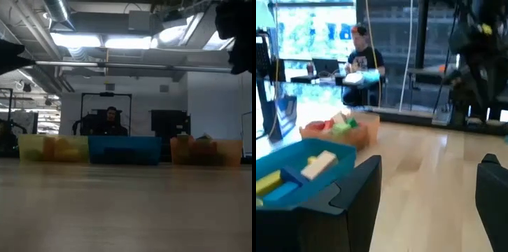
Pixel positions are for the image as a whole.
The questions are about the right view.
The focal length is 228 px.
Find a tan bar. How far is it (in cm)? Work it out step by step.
Location: (319, 164)
Opposite edges: (304, 175), (333, 154)
Size in pixels = √((333 - 304)² + (175 - 154)²) = 36 px
Physical size ≈ 5.8 cm
Depth = focal length · physical size / size in pixels = 228 · 5.8 / 36 = 36.7 cm
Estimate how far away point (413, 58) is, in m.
1.153
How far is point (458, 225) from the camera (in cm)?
33.6
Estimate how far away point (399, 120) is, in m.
0.778
